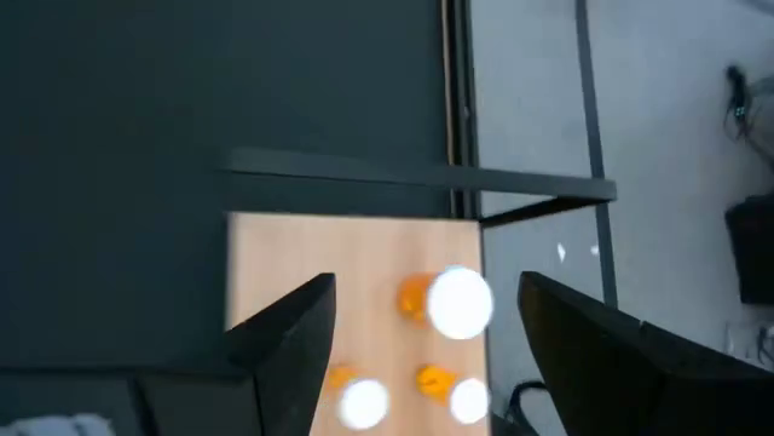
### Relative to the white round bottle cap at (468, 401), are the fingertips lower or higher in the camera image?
Higher.

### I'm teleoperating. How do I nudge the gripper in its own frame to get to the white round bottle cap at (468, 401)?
Right 39 mm, then down 137 mm, then forward 94 mm.

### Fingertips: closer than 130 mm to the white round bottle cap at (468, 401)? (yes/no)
No.

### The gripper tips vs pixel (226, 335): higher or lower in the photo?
Higher.

